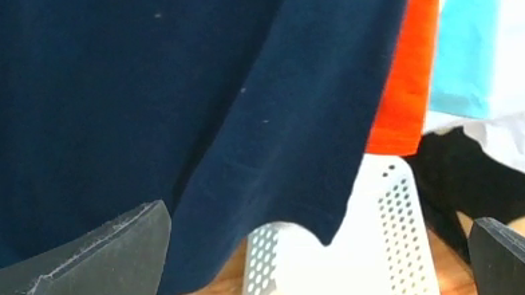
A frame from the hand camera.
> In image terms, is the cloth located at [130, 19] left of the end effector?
Yep.
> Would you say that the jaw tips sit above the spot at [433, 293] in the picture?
Yep.
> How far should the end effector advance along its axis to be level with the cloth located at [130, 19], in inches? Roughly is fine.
The cloth located at [130, 19] is 6 inches ahead.
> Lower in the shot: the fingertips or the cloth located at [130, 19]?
The fingertips are lower in the shot.
